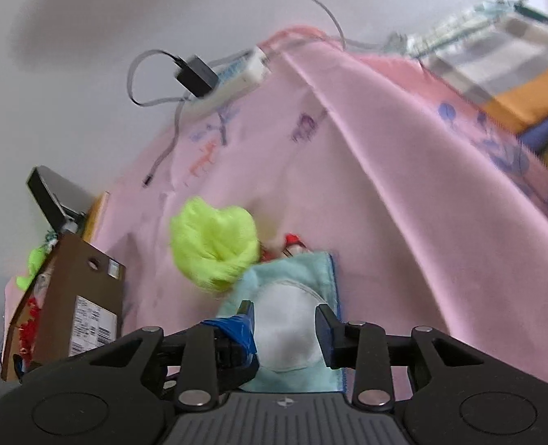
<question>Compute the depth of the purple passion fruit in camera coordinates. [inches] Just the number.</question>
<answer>Not visible.</answer>
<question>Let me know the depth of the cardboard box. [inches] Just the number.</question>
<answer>12.1</answer>
